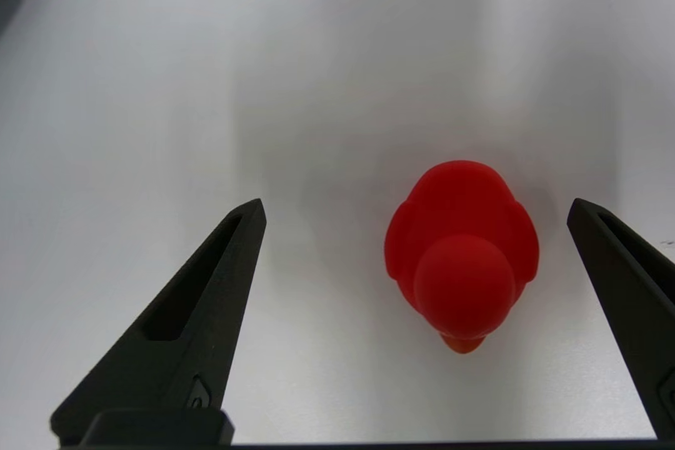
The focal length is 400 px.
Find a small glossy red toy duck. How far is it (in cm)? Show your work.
Position in the image: (462, 252)
Edge pixels: (411, 192), (513, 303)
Span in pixels = √((513 - 411)² + (303 - 192)²) = 151 px
True span ≈ 4.4 cm
Distance = focal length × true span / span in pixels = 400 × 4.4 / 151 = 11.7 cm
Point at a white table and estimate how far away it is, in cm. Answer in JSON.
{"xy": [110, 125], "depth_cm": 15.7}
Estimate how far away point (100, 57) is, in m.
0.157
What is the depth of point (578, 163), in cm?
13.7
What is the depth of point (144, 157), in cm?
15.5
